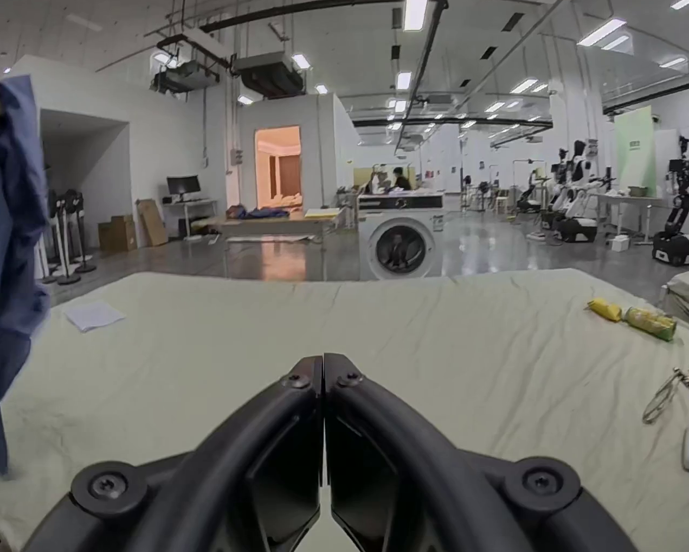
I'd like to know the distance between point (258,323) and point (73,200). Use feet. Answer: It's about 14 feet.
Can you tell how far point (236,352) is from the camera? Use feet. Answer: About 2 feet from the camera.
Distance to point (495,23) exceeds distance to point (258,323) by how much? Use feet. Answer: Around 16 feet, I think.
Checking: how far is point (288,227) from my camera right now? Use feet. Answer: Roughly 6 feet from the viewpoint.
